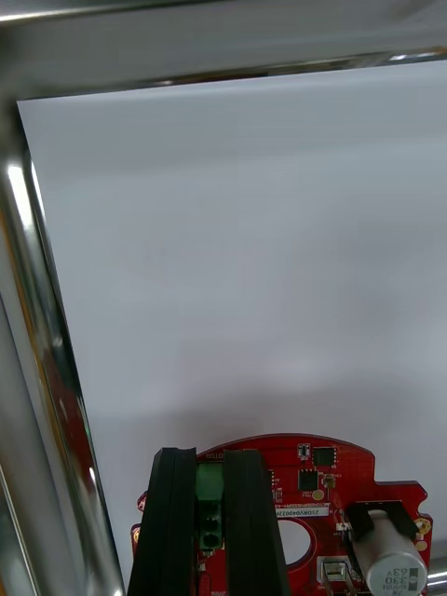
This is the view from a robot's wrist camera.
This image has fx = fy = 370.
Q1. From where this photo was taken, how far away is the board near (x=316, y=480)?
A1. 120 mm

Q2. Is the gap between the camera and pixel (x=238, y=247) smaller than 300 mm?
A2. yes

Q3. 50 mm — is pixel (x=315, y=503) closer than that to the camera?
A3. no

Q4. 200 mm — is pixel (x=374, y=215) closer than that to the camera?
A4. yes

